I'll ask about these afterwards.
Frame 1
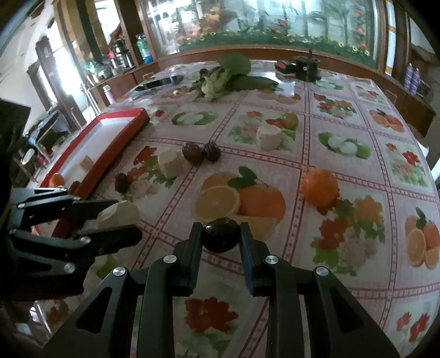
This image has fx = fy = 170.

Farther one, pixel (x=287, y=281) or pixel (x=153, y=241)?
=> Pixel (x=153, y=241)
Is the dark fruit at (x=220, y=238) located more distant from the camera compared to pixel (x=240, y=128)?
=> No
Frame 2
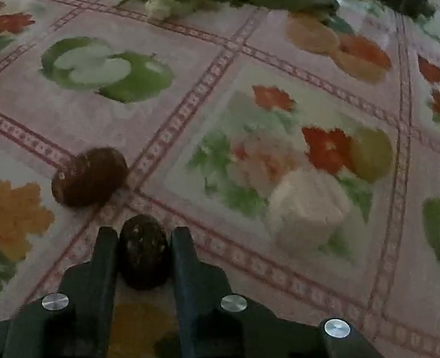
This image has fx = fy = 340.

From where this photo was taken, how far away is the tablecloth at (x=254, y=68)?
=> Approx. 19.4 cm
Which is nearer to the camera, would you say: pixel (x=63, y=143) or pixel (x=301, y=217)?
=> Pixel (x=301, y=217)
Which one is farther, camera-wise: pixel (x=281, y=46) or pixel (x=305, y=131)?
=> Pixel (x=281, y=46)
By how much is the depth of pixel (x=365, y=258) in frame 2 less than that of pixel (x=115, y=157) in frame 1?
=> 9.8 cm
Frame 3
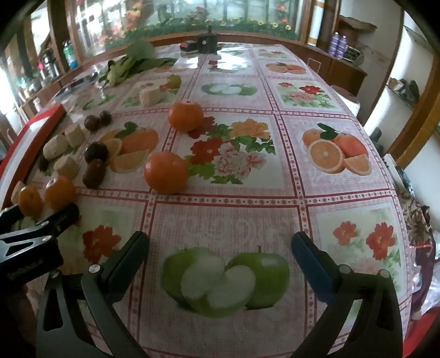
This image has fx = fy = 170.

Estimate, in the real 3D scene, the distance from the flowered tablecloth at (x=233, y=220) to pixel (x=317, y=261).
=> Approx. 6.5 cm
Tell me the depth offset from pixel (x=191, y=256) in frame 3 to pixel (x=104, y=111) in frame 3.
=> Approx. 6.9 cm
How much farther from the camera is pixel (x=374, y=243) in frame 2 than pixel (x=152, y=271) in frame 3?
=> 4.7 cm
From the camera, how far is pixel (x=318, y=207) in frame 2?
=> Approx. 12.4 cm
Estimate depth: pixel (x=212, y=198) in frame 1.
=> Approx. 16.6 cm
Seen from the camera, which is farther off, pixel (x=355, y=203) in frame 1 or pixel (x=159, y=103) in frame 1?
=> Pixel (x=159, y=103) in frame 1
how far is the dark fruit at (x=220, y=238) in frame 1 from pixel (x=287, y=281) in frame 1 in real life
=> Approx. 5.4 cm
